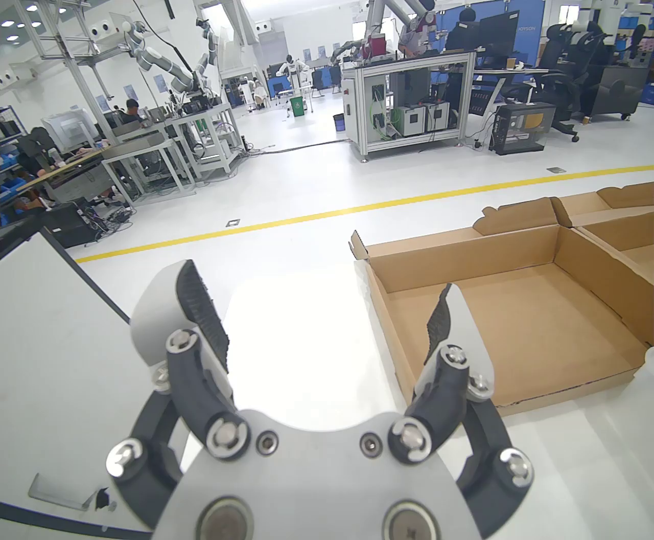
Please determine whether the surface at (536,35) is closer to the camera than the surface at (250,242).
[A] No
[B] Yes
A
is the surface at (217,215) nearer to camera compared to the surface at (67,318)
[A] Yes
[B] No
B
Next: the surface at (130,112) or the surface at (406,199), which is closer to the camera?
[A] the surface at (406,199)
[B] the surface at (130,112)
A
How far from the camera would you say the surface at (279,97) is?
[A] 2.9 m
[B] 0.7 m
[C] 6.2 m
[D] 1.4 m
C
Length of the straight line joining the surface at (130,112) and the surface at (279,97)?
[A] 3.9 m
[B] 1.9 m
A
